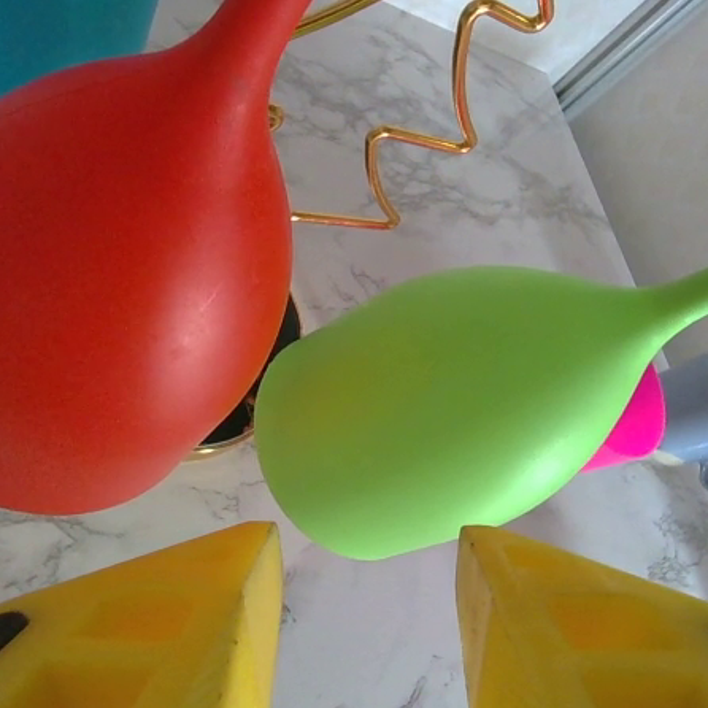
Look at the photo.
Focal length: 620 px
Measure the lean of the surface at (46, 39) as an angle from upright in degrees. Approximately 13°.
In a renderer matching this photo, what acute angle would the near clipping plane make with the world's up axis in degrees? Approximately 48°.
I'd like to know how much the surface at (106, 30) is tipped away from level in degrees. Approximately 75°.
